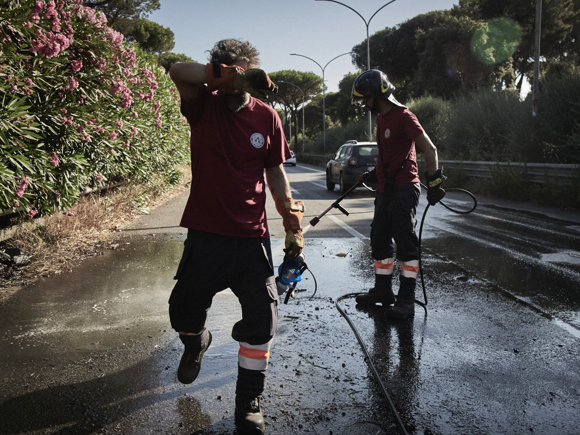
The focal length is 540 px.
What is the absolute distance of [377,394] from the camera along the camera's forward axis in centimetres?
312

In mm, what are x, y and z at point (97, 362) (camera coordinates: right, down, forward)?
(-1258, 948, 3514)

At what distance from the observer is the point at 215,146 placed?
2.85 metres

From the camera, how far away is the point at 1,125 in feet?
13.7

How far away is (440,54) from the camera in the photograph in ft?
145

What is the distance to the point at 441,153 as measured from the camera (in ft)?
84.1

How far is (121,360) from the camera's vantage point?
11.7ft

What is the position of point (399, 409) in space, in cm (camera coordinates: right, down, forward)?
(59, 103, 294)

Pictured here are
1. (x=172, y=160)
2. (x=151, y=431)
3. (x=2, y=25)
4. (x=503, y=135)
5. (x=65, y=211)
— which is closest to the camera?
(x=151, y=431)

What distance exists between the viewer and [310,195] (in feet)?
51.9

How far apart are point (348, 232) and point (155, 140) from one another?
171 inches

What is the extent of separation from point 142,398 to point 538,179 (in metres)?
12.9

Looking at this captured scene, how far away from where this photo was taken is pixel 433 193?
4.71m

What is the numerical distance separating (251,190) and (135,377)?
139 cm

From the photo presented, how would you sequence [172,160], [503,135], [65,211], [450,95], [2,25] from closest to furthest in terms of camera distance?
[2,25]
[65,211]
[172,160]
[503,135]
[450,95]

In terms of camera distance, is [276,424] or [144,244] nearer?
[276,424]

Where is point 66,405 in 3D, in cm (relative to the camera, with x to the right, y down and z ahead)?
(-121, 102, 291)

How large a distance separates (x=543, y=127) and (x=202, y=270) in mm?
14271

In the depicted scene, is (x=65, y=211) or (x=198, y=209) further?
(x=65, y=211)

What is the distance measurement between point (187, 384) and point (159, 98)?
28.7 feet

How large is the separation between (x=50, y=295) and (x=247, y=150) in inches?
126

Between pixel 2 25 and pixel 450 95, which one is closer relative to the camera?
pixel 2 25

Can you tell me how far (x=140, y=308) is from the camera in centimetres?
474
